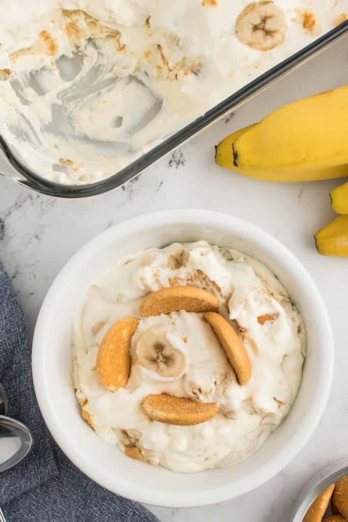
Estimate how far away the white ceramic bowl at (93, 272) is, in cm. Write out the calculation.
Opposite edges: (31, 357), (333, 357)
Physical size ≈ 15.3 cm
Size in pixels = 333 - 31 = 302 px
Focal length ≈ 1130 px
Distance from the camera = focal length × physical size / size in pixels = 1130 × 15.3 / 302 = 57.2 cm
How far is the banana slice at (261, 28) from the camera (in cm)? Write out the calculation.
Opposite edges: (235, 25), (287, 25)
Physical size ≈ 2.7 cm
Size in pixels = 287 - 235 = 52 px
Distance from the camera = focal length × physical size / size in pixels = 1130 × 2.7 / 52 = 58.7 cm
